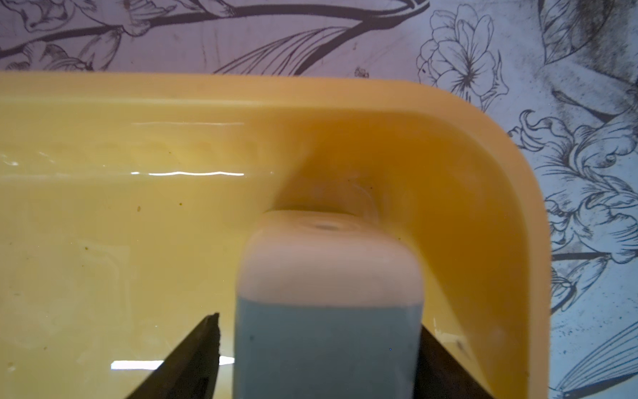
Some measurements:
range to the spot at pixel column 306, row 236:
6.9cm
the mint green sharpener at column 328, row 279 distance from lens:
6.2cm
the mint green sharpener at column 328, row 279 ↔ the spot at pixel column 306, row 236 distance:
1.3cm
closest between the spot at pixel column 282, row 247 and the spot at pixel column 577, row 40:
the spot at pixel column 282, row 247
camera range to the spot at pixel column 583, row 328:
16.7cm
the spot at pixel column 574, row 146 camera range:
15.5cm
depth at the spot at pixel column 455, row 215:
10.4cm
